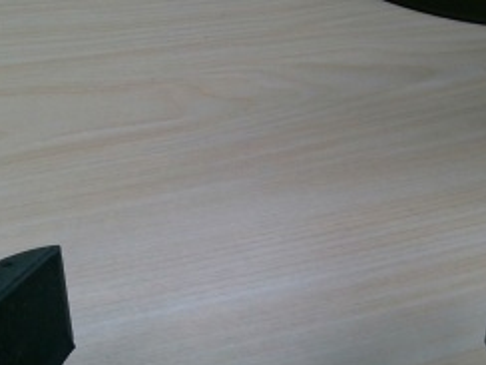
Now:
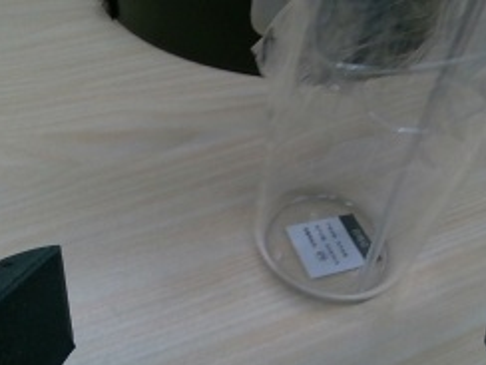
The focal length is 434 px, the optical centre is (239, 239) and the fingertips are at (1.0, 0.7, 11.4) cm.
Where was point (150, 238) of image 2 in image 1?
[424, 154]
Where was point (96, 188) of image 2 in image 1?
[359, 110]
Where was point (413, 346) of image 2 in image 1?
out of view
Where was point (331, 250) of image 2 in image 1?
out of view
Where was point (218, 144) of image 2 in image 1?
[460, 81]
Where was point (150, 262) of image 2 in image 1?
[430, 174]
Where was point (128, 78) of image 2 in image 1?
[354, 21]
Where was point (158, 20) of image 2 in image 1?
out of view
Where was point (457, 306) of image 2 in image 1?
out of view
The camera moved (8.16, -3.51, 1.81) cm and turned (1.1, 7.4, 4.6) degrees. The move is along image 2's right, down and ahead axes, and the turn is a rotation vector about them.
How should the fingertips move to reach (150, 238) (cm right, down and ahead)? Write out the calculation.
Match in image 1: (424, 154)
Lens distortion: small
Corrected for the turn = (424, 154) rotated by (-1.1, -7.4, -4.6) degrees = (354, 154)
Shift in x = 354 − 150 = 204 px
Pixels from centre = 354 − 239 = 115 px
Depth = (focal length × move right − pixels from centre × move ahead) ÷ shift = (434 × 8.16 − 115 × 1.81) ÷ 204 = (3541.44 − 208.15) ÷ 204 = 3333.29 ÷ 204 = 16.3 cm
Right of the camera = (x − centre x) × depth ÷ focal length = (150 − 239) × 16.3 ÷ 434 = -3.3 cm
Down from the camera = (y − centre y) × depth ÷ focal length = (238 − 239) × 16.3 ÷ 434 = 0.0 cm
From the fingertips = (right, down, depth) − fingertips = (-3.3, 0.0, 16.3) − (1.0, 0.7, 11.4) = (-4.3, -0.7, 4.9) cm
If I closed now, would that point be between the fingertips? no
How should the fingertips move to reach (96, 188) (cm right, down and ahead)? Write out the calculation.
Match in image 1: (359, 110)
Lens distortion: small
Corrected for the turn = (359, 110) rotated by (-1.1, -7.4, -4.6) degrees = (290, 115)
Shift in x = 290 − 96 = 194 px
Pixels from centre = 290 − 239 = 51 px
Depth = (focal length × move right − pixels from centre × move ahead) ÷ shift = (434 × 8.16 − 51 × 1.81) ÷ 194 = (3541.44 − 92.31) ÷ 194 = 3449.13 ÷ 194 = 17.8 cm
Right of the camera = (x − centre x) × depth ÷ focal length = (96 − 239) × 17.8 ÷ 434 = -5.9 cm
Down from the camera = (y − centre y) × depth ÷ focal length = (188 − 239) × 17.8 ÷ 434 = -2.1 cm
From the fingertips = (right, down, depth) − fingertips = (-5.9, -2.1, 17.8) − (1.0, 0.7, 11.4) = (-6.9, -2.8, 6.4) cm
If I closed now, would that point be between the fingertips? no
